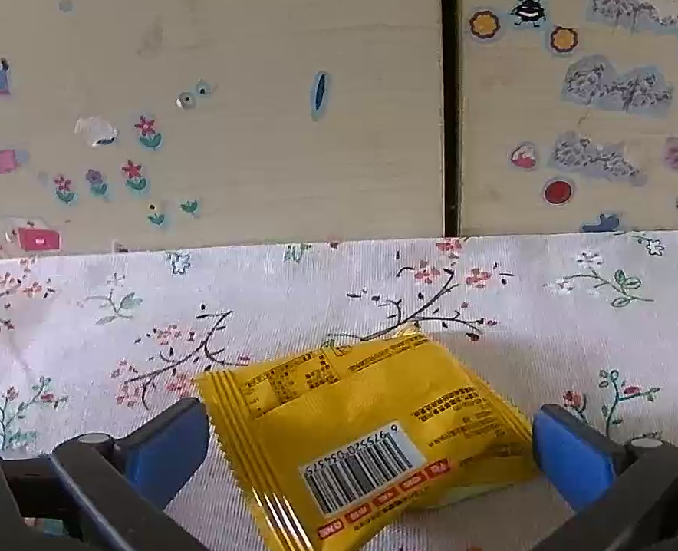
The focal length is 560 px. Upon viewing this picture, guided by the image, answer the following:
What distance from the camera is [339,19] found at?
173 millimetres

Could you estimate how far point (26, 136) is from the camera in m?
0.209

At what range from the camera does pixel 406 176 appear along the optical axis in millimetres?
210

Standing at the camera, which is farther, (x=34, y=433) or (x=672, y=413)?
(x=34, y=433)

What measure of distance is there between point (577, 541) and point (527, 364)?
0.115 meters

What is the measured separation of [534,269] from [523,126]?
0.177ft

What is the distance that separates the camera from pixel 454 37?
7.12 inches

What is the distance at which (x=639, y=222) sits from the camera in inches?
8.48

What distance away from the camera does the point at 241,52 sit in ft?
0.601

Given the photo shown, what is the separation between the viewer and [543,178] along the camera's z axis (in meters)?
0.206

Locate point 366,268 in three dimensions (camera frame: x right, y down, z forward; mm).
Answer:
(10, -3, 219)

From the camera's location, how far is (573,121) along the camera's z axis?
0.189 metres

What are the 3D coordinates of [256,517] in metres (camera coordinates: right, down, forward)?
(-0.020, 0.058, 0.128)

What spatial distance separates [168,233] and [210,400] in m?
0.115

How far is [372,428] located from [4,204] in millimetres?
203

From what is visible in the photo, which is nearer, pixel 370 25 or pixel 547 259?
pixel 370 25

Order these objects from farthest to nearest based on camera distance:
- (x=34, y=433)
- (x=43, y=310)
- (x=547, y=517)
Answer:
1. (x=43, y=310)
2. (x=34, y=433)
3. (x=547, y=517)
